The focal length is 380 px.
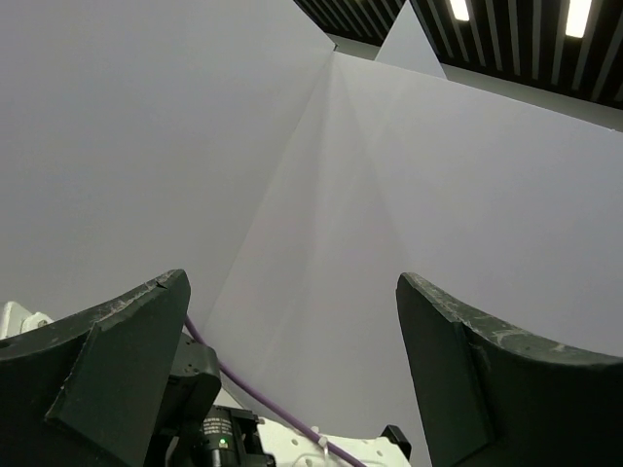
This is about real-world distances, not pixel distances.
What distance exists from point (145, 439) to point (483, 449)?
0.302ft

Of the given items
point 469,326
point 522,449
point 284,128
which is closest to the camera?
point 522,449

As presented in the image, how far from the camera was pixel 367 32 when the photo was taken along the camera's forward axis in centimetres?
377.3

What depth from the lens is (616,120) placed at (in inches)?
117.34

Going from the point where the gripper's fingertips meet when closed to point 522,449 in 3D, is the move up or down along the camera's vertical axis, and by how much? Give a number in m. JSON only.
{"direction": "down", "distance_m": 0.021}

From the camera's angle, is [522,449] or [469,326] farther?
[469,326]

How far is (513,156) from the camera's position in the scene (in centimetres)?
76.0

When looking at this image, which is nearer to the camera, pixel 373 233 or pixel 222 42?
pixel 222 42

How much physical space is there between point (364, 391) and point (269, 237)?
18.56 inches

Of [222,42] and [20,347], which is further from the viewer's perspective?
[222,42]

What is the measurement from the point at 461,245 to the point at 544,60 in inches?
118.86

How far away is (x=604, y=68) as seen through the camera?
2740mm

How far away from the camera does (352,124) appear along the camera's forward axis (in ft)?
3.15

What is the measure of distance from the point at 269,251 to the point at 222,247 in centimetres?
13.3

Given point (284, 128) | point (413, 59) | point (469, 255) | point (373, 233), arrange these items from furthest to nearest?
point (413, 59)
point (284, 128)
point (373, 233)
point (469, 255)

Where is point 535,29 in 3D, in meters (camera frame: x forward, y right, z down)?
(2.736, 1.678, -1.504)

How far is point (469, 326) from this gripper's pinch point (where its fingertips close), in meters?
0.08

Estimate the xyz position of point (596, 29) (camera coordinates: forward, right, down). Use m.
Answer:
(2.491, 1.920, -1.365)

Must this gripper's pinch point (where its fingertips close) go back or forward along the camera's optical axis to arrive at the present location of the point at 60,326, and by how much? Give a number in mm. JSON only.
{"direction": "back", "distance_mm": 60}

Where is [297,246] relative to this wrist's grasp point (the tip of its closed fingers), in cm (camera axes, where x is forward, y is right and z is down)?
(87.5, -1.3, 0.8)

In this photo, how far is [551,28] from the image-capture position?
265.7 centimetres

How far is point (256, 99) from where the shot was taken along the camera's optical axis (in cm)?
92.6

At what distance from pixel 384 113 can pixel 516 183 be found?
0.34m

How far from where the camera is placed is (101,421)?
0.291 feet

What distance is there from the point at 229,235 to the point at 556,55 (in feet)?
10.16

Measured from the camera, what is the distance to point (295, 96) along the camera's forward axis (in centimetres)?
101.8

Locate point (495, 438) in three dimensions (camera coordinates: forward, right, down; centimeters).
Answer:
(7.2, 3.7, 3.8)
